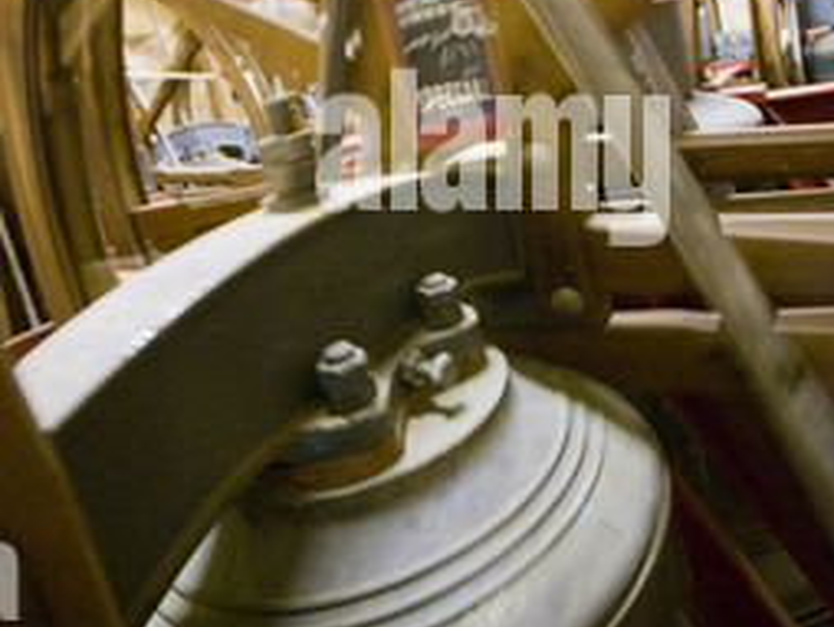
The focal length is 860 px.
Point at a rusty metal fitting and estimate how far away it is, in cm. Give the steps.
Location: (287, 149)
Edge pixels: (284, 96), (293, 198)
Apparent size = √((293 − 284)² + (198 − 96)²) = 102 px
Physical size ≈ 13.1 cm
Depth = focal length × physical size / apparent size = 860 × 13.1 / 102 = 110.5 cm
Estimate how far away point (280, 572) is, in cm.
88.2
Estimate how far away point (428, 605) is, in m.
0.848
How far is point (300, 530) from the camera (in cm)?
90.8
